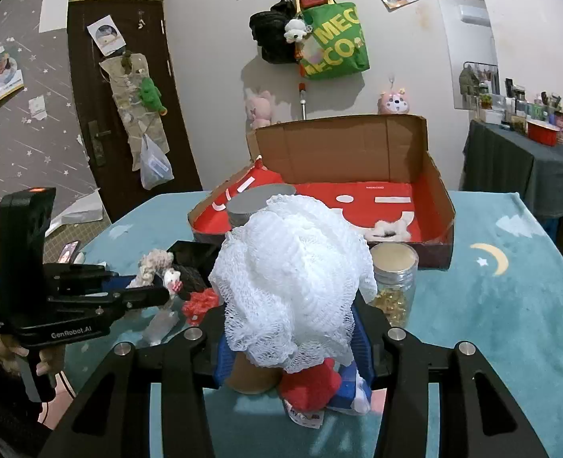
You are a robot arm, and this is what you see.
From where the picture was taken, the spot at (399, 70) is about ninety-three centimetres away.
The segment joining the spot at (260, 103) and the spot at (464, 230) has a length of one hundred twenty-five centimetres.
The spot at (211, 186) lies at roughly one hundred eighty-two centimetres from the camera.
